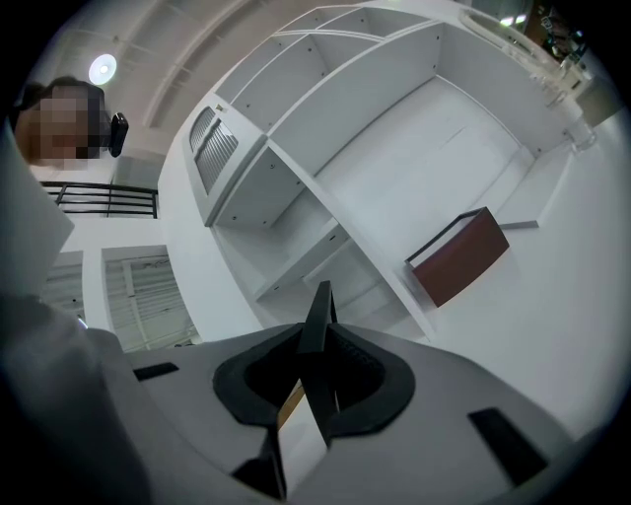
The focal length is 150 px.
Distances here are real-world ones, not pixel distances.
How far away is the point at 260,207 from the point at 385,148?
1.483 ft

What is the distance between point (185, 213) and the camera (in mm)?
998

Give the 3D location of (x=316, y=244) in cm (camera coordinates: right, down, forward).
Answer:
(0.0, -1.4, 25.9)

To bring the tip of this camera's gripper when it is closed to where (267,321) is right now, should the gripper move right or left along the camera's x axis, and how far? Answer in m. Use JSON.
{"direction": "left", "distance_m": 0.106}

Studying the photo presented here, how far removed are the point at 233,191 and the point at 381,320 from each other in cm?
54.3

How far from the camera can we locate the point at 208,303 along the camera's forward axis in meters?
0.933

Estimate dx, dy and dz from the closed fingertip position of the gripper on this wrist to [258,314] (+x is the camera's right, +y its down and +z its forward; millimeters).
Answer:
(-128, 91, 211)

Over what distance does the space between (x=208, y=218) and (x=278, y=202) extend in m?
0.228

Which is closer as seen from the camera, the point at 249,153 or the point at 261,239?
the point at 249,153

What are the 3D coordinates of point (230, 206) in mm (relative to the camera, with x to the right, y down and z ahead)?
(-237, -124, 365)

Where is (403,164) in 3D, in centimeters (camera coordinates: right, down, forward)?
(27.3, -27.6, 39.0)

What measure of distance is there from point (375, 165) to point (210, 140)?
0.569 meters

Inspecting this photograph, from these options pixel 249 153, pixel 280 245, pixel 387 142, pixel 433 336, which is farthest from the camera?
pixel 280 245

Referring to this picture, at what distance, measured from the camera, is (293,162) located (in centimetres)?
26.2

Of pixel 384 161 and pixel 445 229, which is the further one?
pixel 384 161

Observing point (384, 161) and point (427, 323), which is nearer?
point (427, 323)

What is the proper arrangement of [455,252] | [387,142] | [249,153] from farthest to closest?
[387,142], [249,153], [455,252]

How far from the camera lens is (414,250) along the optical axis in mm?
401

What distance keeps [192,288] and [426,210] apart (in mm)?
1603

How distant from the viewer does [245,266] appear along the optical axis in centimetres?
37.5

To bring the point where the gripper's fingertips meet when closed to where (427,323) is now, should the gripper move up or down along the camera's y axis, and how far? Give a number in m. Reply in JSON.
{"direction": "down", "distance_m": 0.058}

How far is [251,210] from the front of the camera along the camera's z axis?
17.12 inches

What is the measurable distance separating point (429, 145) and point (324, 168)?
36.4cm

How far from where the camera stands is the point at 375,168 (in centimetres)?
42.9

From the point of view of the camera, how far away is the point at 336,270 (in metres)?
0.501

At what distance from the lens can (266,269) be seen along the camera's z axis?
1.412ft

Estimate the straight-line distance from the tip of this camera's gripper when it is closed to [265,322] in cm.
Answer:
25.8
